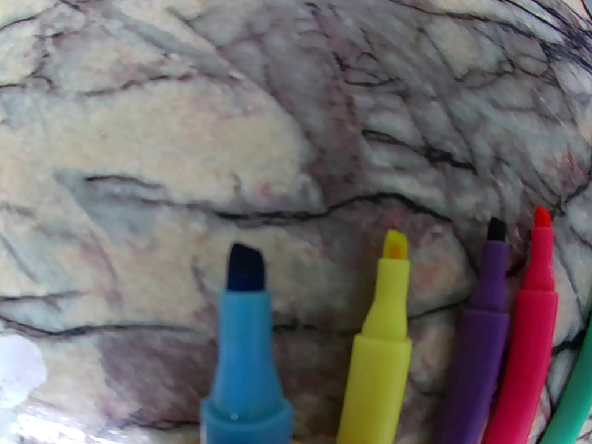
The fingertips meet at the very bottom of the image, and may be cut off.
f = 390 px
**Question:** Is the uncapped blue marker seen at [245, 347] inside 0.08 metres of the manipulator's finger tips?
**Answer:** Yep

